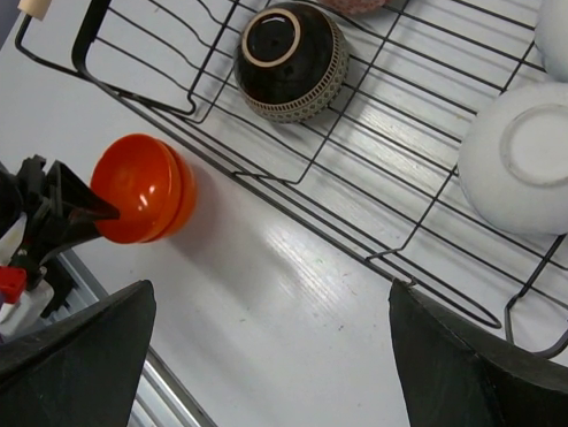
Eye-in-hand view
- To centre the orange bowl at [137, 177] in a zoomed-in view, which direction should the view window pan, right or left?
[a] right
[b] left
- b
- Which side of the frame should the arm head for if it wants to touch the orange bowl at [137, 177]: right or left?
[a] left
[b] right
- a
